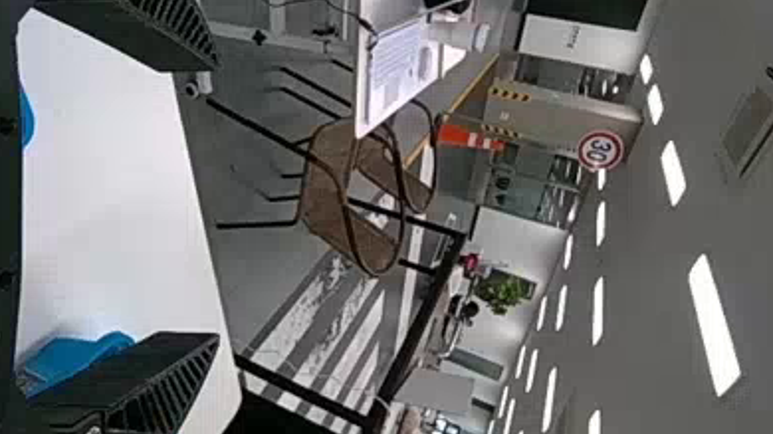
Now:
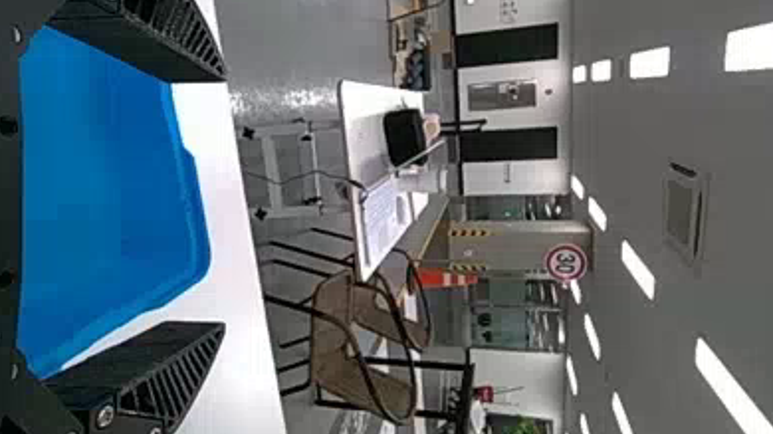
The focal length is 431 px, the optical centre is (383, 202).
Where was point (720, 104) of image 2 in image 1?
out of view
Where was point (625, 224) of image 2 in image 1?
[679, 124]
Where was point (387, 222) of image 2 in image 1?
[401, 76]
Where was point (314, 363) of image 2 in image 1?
[303, 204]
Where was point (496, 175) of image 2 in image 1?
[560, 36]
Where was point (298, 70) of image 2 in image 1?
out of view
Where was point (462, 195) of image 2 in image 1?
[517, 51]
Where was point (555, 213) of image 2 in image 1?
[611, 92]
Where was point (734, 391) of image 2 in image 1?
[713, 308]
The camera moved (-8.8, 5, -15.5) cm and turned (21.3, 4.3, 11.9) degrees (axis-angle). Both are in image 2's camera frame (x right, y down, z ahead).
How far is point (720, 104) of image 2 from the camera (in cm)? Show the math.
Same point in image 1: out of view, so can't triangulate
Estimated depth ≈ 332.5 cm
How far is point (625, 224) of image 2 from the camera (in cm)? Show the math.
Same point in image 1: (679, 124)
Lens distortion: small
Corrected for the turn = (679, 124) rotated by (-21.3, -4.3, -11.9) degrees = (624, 232)
Parallax in y = 232 - 224 = 8 px, too small to triangulate
Estimated depth ≈ 576.7 cm
